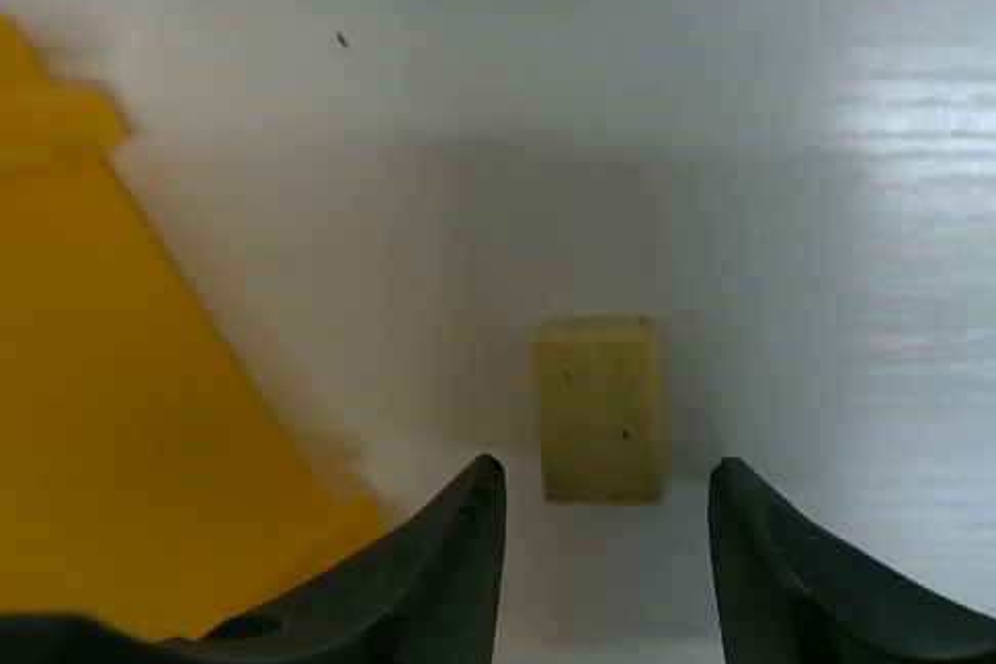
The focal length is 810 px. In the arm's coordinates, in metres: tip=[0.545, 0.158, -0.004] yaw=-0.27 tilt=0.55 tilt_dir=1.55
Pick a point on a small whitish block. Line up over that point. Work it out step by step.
Small whitish block: at (599, 367)
Spot straight below the gripper: (605, 474)
Error right in the image ≈ 0.001 m
Error up in the image ≈ 0.023 m
Image right, in the arm's axes = (cos(yaw), sin(yaw)) = (cos(-0.27), sin(-0.27)) = (0.964, -0.267)
Image up, in the arm's axes = (-sin(yaw), cos(yaw)) = (0.267, 0.964)
Move = error right · image right + error up · image up = 0.001 · (0.964, -0.267) + 0.023 · (0.267, 0.964) = (0.007, 0.022) m
Goal = tip + move = (0.545, 0.158) + (0.007, 0.022) = (0.552, 0.180) m
Distance to move = √(0.007² + 0.022²) = 0.023 m
Lined up already (within 0.02 m)? 0.023 ≥ 0.02, so no
